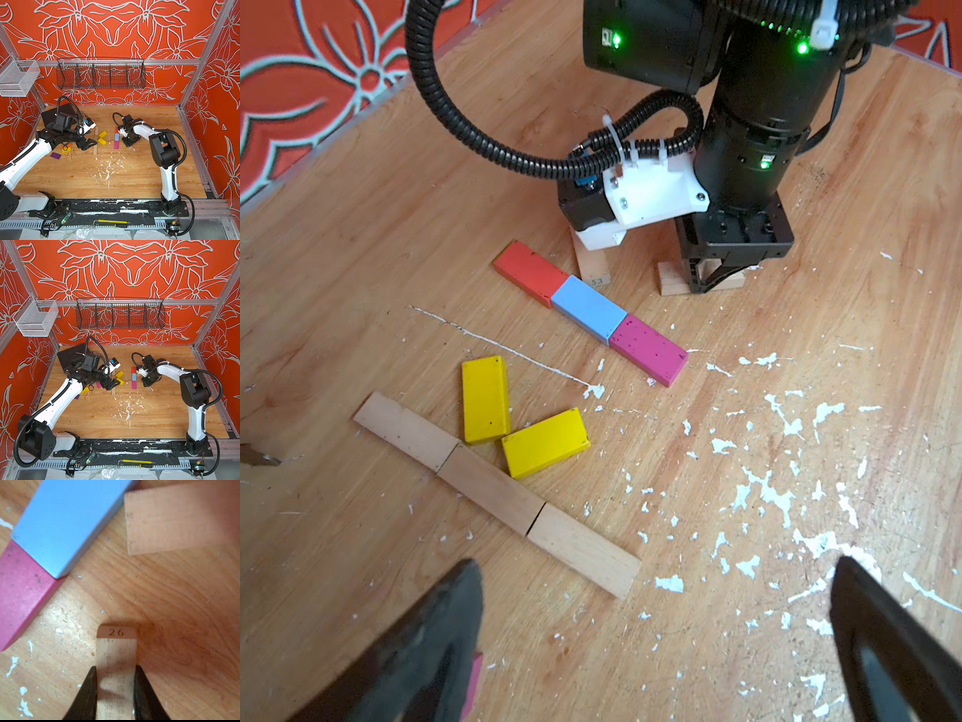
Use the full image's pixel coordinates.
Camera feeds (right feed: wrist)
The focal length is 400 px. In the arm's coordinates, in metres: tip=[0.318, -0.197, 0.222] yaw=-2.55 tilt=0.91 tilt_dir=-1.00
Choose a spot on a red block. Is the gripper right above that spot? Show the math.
Red block: at (533, 272)
Going straight down, the gripper lands at: (648, 560)
Offset right in the image ~ -0.100 m
Offset up in the image ~ 0.208 m
Image right, in the arm's axes = (cos(yaw), sin(yaw)) = (cos(-2.55), sin(-2.55)) = (-0.830, -0.558)
Image up, in the arm's axes = (-sin(yaw), cos(yaw)) = (0.558, -0.830)
Move = offset right * image right + offset up * image up = -0.100 * (-0.830, -0.558) + 0.208 * (0.558, -0.830) = (0.199, -0.117) m
Target = tip + move = (0.318, -0.197) + (0.199, -0.117) = (0.517, -0.314) m
Length of the move = sqrt(0.199**2 + (-0.117)**2) = 0.231 m
Lined up (within 0.02 m)? 0.231 >= 0.02, so no
